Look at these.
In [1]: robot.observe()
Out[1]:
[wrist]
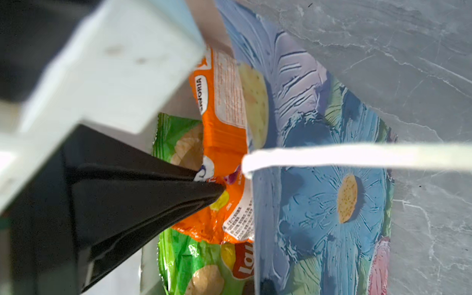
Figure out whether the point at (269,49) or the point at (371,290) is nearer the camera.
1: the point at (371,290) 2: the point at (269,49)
2
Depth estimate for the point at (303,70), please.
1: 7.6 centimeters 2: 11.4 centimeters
2
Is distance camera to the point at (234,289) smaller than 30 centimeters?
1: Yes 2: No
1
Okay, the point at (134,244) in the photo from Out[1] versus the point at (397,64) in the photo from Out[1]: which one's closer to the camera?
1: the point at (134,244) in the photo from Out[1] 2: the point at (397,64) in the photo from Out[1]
1
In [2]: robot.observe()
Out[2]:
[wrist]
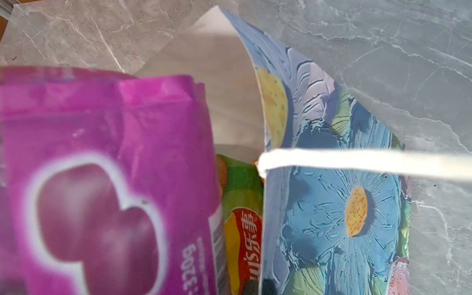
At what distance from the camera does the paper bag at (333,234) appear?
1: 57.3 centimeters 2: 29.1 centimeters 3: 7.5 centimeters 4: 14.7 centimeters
4
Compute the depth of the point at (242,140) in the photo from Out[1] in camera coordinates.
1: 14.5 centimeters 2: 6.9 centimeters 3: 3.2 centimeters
1
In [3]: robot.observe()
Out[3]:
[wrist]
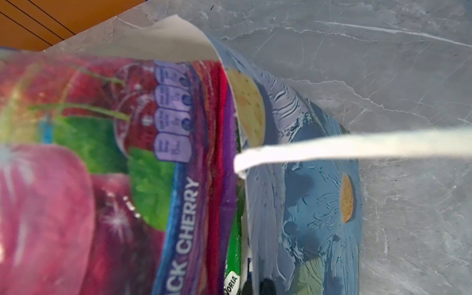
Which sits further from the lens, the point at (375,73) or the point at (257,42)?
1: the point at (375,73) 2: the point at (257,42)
2
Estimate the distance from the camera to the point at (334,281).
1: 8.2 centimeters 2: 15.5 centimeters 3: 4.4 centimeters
2
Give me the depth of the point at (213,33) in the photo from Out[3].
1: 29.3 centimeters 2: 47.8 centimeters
2
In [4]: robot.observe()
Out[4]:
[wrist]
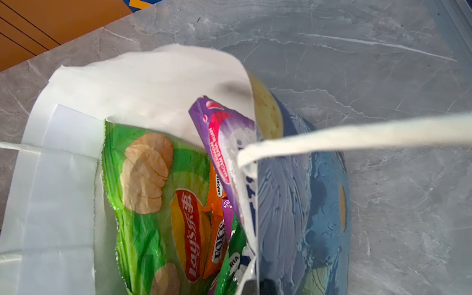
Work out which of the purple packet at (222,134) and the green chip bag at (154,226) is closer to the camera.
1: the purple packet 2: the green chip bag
1
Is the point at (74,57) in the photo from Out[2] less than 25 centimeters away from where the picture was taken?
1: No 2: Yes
1
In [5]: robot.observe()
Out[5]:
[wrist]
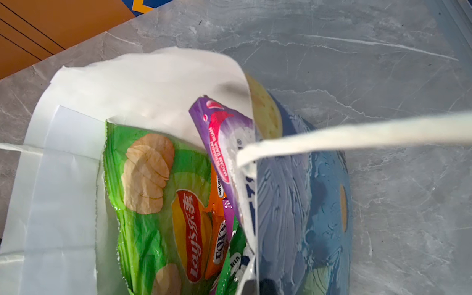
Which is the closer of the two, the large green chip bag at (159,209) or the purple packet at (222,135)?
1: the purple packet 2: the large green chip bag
1
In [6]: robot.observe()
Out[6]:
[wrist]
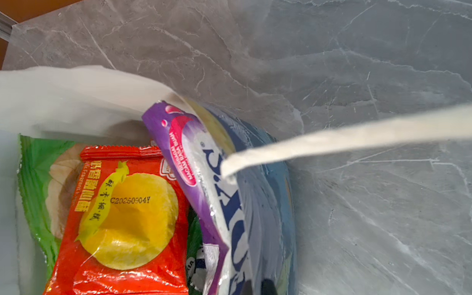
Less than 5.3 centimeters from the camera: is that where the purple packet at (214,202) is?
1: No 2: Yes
1
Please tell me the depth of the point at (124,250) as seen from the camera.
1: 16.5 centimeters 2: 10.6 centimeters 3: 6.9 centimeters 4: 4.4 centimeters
1
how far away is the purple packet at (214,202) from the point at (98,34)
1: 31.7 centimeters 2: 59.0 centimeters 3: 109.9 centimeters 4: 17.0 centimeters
2
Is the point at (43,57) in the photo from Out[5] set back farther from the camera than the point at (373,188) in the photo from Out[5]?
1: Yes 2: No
1
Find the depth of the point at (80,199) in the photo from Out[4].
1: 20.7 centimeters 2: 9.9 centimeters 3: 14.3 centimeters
1
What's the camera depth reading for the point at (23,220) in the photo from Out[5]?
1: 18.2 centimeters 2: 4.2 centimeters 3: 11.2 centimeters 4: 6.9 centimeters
1
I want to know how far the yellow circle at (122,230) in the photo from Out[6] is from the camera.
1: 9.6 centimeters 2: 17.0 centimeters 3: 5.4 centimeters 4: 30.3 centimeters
2
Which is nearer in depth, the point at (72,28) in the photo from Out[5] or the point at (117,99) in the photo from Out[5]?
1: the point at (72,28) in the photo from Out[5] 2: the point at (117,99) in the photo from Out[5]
2
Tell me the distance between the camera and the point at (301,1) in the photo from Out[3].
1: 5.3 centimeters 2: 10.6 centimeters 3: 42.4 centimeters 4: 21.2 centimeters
3
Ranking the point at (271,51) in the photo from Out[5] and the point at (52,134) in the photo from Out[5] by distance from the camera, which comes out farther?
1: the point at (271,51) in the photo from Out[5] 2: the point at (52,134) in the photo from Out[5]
1
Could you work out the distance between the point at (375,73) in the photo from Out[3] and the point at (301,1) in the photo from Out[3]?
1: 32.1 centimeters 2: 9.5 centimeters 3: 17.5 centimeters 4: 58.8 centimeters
3
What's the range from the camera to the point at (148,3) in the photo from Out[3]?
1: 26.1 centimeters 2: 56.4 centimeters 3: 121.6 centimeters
2
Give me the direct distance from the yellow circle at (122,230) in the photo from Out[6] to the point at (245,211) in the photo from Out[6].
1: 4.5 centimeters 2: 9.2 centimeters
2
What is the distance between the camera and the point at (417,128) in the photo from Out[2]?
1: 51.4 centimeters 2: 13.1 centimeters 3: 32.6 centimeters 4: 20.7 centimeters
3
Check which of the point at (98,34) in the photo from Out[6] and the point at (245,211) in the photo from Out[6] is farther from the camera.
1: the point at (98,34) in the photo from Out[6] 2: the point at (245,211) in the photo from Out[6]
1
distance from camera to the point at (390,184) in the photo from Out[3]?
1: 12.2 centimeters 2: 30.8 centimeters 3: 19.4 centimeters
2
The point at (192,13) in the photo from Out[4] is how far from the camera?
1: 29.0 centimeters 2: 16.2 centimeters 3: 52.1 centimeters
3
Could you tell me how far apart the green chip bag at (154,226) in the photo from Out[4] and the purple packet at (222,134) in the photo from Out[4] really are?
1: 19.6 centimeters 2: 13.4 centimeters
2
